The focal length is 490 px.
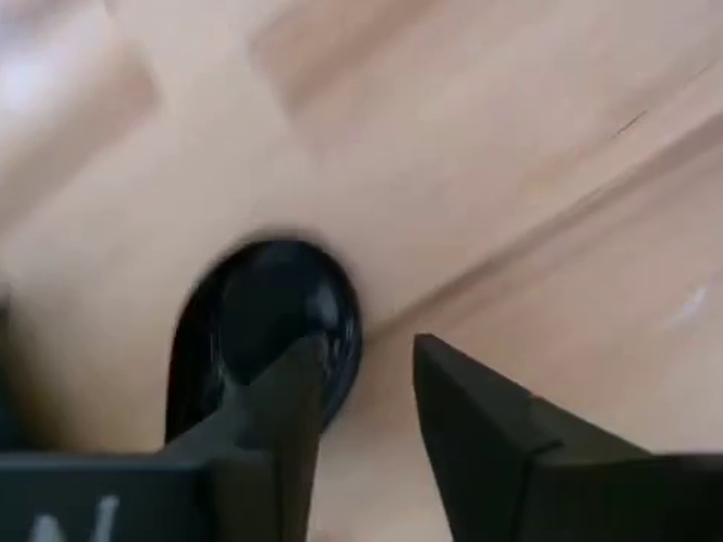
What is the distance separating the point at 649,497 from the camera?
41 mm

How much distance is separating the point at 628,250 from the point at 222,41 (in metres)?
0.126

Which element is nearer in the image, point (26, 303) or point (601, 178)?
point (601, 178)

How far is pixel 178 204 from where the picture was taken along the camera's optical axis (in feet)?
0.469

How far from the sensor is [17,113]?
15.4 cm

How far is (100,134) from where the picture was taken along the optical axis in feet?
0.487

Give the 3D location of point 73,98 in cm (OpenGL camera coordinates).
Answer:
(-9.3, 5.6, -15.0)

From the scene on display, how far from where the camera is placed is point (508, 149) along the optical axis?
12.9 centimetres

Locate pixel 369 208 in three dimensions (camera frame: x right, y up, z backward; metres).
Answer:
(0.002, 0.017, -0.134)

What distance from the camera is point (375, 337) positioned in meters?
0.132

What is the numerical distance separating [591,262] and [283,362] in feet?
0.268

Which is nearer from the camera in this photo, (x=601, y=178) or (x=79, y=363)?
(x=601, y=178)

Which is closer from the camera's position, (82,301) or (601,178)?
(601,178)

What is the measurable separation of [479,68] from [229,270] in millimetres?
87

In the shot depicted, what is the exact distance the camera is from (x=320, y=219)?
13.6cm

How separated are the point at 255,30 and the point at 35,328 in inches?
4.58

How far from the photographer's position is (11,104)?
154mm

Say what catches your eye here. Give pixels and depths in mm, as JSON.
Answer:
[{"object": "glossy oval plate", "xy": [277, 307], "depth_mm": 132}]
